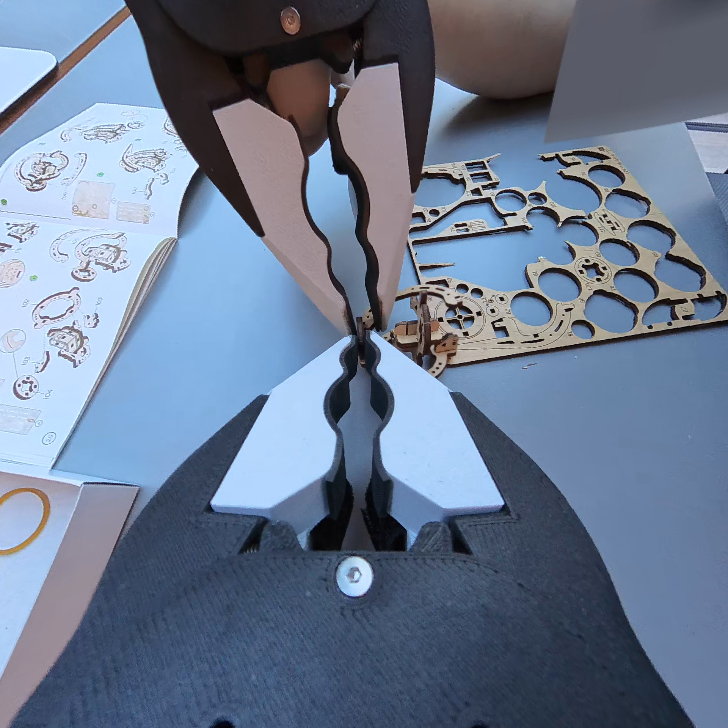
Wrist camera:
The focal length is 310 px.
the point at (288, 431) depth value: 8.3 cm
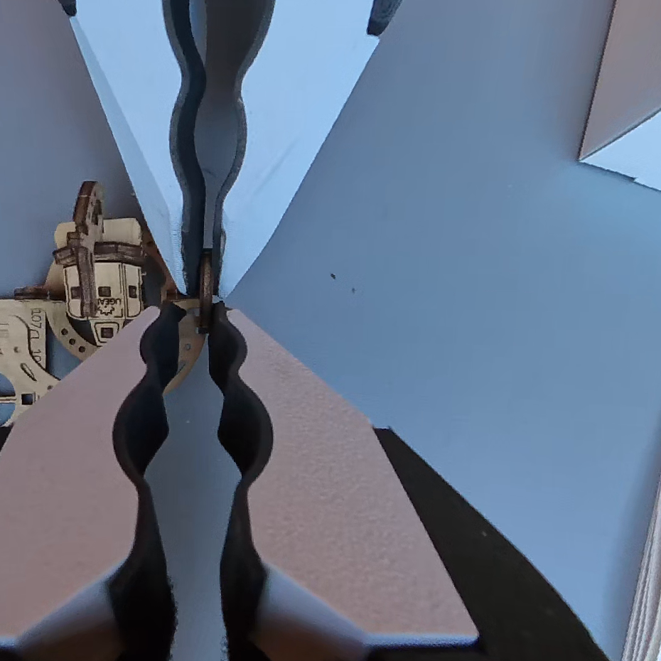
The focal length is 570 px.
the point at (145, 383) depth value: 10.0 cm
